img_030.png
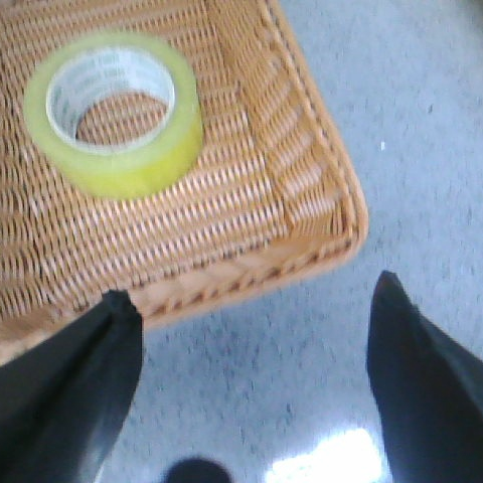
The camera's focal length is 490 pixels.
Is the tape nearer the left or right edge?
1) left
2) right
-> 1
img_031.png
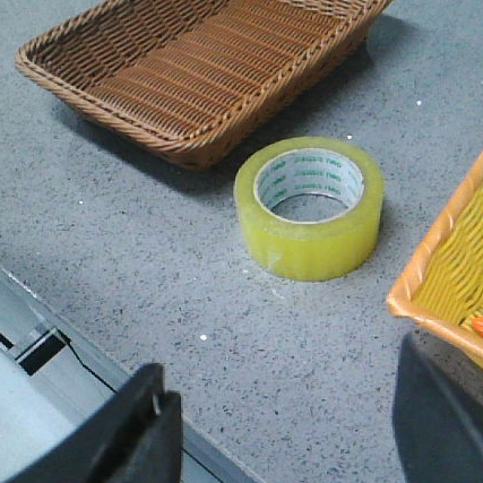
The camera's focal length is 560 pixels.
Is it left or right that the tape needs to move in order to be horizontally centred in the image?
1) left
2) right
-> 1
